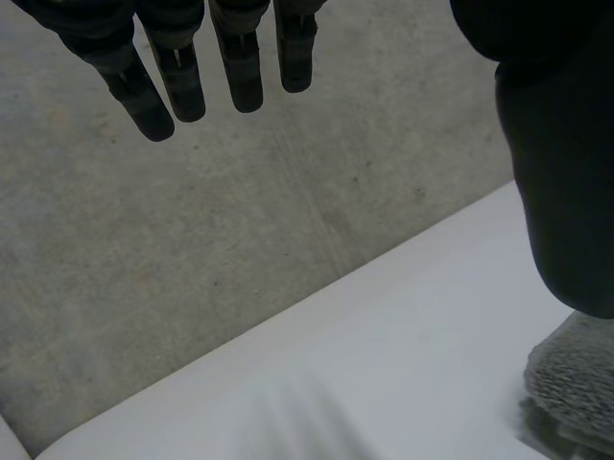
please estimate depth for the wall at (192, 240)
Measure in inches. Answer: Roughly 24.7in.
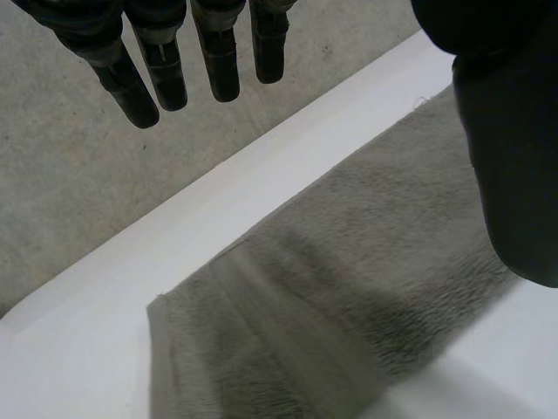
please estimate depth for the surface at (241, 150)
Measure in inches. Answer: Roughly 26.6in.
